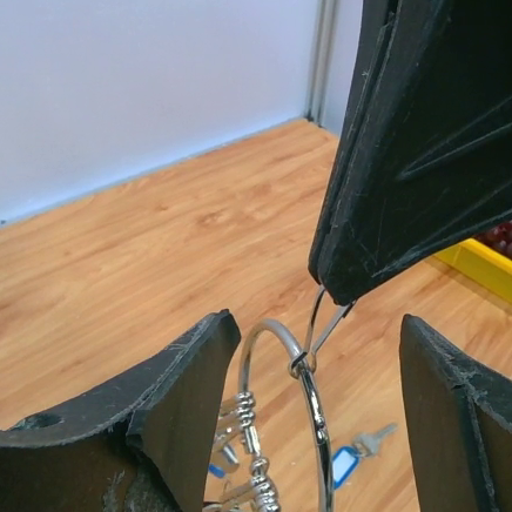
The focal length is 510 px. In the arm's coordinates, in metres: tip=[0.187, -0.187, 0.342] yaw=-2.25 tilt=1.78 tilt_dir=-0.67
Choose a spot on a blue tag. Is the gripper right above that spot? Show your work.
Blue tag: at (347, 457)
Spot straight below the gripper: (312, 325)
Gap right in the image ≈ 0.066 m
Gap up in the image ≈ 0.152 m (measured parallel to the ground, though from here the point appears below the landing spot)
Image right, in the arm's axes = (cos(yaw), sin(yaw)) = (cos(-2.25), sin(-2.25)) = (-0.628, -0.778)
Image up, in the arm's axes = (-sin(yaw), cos(yaw)) = (0.778, -0.628)
Move = gap right * image right + gap up * image up = 0.066 * (-0.628, -0.778) + 0.152 * (0.778, -0.628) = (0.077, -0.147) m
New position = tip + move = (0.187, -0.187) + (0.077, -0.147) = (0.264, -0.334) m
Length of the move = sqrt(0.077^2 + (-0.147)^2) = 0.166 m
Lined up (within 0.02 m)? 0.166 >= 0.02, so no
